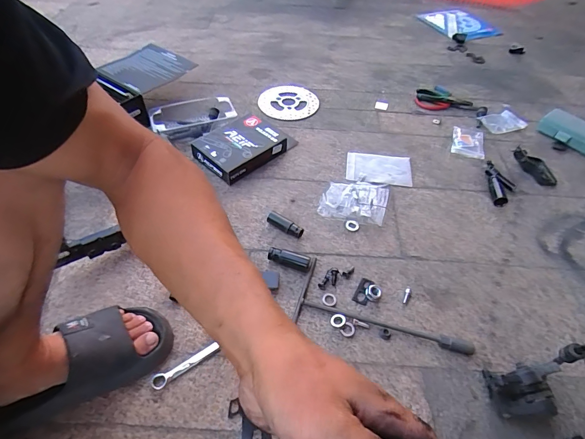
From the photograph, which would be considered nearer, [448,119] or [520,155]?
[520,155]

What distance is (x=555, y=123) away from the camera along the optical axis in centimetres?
89.8

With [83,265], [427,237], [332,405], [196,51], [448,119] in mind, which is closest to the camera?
[332,405]

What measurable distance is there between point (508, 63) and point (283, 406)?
1.401m

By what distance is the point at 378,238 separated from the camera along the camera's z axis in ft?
2.234

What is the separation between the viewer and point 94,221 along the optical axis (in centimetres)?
68.9

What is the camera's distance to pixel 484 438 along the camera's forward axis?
471 millimetres

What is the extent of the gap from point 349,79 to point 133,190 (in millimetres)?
951

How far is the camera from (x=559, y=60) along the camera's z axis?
1188 mm

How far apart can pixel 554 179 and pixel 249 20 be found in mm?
1115

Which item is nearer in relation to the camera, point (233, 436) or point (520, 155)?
point (233, 436)

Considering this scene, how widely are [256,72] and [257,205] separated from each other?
523 mm

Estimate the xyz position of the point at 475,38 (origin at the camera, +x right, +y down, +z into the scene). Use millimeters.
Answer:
(704, -696, 1315)

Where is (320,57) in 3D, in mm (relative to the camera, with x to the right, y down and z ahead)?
(94, -543, 1145)

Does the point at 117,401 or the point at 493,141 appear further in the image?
the point at 493,141

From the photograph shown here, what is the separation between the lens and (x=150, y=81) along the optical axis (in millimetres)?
874

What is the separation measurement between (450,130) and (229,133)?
1.904 feet

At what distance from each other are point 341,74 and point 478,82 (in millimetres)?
438

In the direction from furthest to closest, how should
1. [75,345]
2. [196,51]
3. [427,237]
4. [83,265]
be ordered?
1. [196,51]
2. [427,237]
3. [83,265]
4. [75,345]

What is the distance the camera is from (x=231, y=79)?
101.8cm

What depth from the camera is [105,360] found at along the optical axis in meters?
0.479

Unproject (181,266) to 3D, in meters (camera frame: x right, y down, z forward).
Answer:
(-0.080, 0.034, 0.247)

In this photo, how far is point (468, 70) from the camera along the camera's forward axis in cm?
111.7
